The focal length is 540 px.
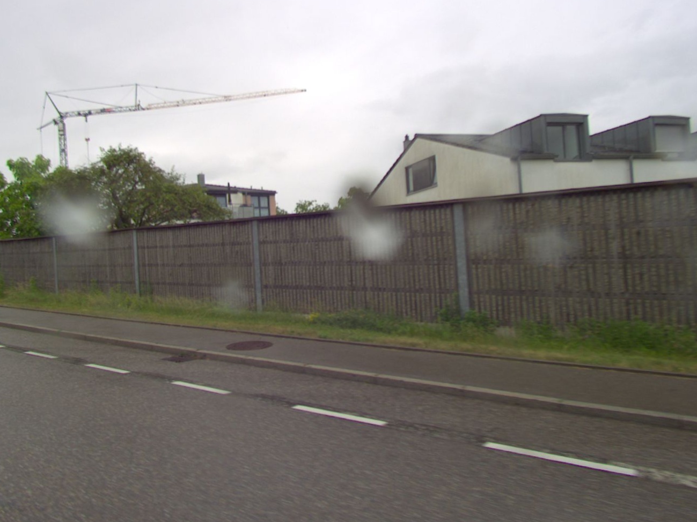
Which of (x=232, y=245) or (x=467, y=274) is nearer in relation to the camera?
(x=467, y=274)

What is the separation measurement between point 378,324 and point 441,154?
13675 mm

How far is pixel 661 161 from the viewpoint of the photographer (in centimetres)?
2093

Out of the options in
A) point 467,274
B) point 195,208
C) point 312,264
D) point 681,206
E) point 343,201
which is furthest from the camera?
point 343,201

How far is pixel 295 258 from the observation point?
11.8 metres

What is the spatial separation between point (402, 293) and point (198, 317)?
4998 millimetres

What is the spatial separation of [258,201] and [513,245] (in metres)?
39.0

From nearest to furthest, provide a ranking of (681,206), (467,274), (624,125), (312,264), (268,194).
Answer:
(681,206), (467,274), (312,264), (624,125), (268,194)

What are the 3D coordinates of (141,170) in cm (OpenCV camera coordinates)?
(-749, -318, 1862)

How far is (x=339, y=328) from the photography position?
10.3m

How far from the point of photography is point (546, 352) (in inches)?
305

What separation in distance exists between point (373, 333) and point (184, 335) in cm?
362

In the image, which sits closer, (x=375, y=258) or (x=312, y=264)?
(x=375, y=258)

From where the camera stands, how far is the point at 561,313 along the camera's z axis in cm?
885

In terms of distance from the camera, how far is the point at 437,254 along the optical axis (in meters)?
9.96

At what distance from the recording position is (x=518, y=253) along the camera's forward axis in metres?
9.20

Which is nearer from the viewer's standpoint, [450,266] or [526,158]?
[450,266]

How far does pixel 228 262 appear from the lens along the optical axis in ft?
42.5

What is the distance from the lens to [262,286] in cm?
1238

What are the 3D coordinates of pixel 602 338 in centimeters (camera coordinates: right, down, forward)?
(370, 112, 840)

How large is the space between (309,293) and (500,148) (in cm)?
1057

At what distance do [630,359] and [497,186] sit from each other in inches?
493

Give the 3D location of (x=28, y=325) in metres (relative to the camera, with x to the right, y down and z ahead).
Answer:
(-7.76, 1.51, 12.19)
